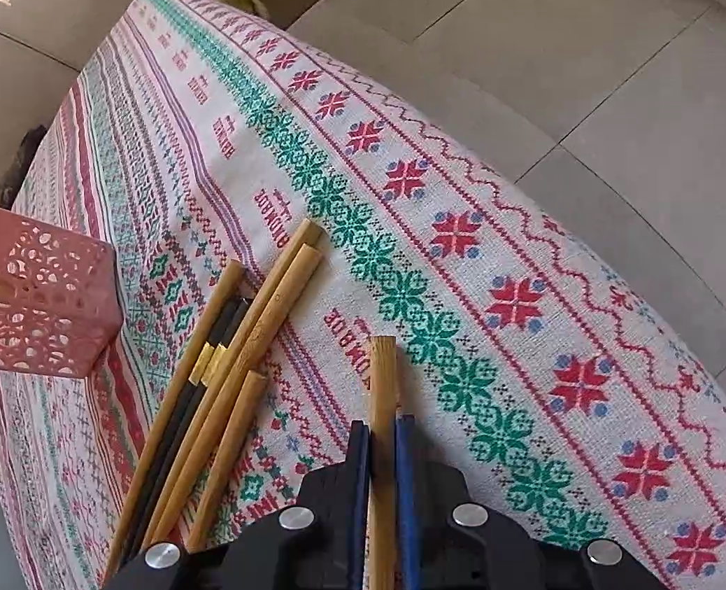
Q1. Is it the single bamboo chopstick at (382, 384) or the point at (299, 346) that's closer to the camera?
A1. Depth-wise, of the single bamboo chopstick at (382, 384) and the point at (299, 346), the nearer is the single bamboo chopstick at (382, 384).

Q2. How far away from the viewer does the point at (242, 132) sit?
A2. The scene depth at the point at (242, 132) is 196 millimeters.

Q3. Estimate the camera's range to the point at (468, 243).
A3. The z-distance from the camera to the point at (468, 243) is 128 millimeters.

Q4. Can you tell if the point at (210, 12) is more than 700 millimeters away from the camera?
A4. No

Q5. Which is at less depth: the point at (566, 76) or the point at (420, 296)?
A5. Weighing the point at (566, 76) against the point at (420, 296) for camera distance, the nearer is the point at (420, 296).

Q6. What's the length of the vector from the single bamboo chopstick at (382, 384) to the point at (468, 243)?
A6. The segment joining the single bamboo chopstick at (382, 384) and the point at (468, 243) has a length of 50 millimeters.

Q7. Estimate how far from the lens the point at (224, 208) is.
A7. The estimated depth of the point at (224, 208) from the camera is 196 millimeters.

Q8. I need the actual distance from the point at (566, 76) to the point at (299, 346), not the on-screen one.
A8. The point at (566, 76) and the point at (299, 346) sit about 503 millimeters from each other.

